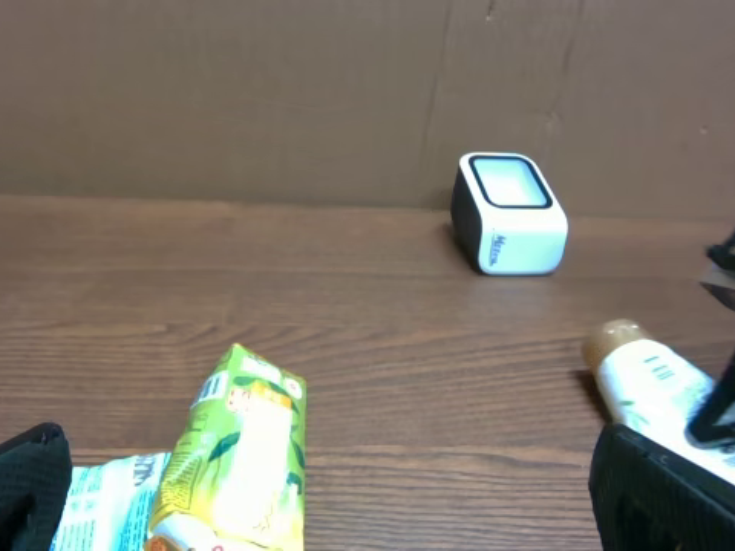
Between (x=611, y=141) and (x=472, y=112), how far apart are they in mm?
181

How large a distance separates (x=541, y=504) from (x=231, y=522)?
0.575 feet

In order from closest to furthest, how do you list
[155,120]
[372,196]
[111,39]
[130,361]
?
1. [130,361]
2. [111,39]
3. [155,120]
4. [372,196]

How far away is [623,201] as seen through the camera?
678mm

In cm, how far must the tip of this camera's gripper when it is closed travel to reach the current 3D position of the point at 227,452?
15.8

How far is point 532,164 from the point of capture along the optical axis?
0.55 meters

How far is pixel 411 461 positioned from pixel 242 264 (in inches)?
10.35

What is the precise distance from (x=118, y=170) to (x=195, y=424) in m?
0.45

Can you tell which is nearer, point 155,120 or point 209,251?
point 209,251

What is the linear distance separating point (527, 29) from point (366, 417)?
46.3 centimetres

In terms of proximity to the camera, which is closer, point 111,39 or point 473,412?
point 473,412

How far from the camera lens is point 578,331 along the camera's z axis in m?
0.45

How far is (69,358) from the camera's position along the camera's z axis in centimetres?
33.8

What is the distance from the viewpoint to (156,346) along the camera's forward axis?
361mm

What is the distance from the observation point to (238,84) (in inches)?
21.72

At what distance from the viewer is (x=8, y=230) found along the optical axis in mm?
487

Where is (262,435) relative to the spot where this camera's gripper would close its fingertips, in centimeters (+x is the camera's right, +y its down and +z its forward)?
(-4.3, 4.7, 15.2)

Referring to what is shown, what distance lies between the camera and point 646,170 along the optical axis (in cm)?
65.9

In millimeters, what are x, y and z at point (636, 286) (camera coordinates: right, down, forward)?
(268, 12, 525)

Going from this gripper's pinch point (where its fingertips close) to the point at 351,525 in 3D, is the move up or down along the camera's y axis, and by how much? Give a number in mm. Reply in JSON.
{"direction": "down", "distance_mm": 98}

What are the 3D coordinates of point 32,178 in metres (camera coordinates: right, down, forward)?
(-0.414, -0.120, 0.575)

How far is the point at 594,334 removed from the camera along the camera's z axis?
391mm

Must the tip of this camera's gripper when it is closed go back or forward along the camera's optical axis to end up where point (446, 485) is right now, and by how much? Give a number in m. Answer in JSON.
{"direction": "forward", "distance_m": 0.196}

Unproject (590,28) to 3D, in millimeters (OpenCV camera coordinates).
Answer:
(242, -271, 566)

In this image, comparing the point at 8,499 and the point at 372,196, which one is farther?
the point at 372,196

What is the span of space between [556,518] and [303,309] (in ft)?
0.78

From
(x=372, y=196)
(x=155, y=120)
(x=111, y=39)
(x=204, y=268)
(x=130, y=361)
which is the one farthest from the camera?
(x=372, y=196)
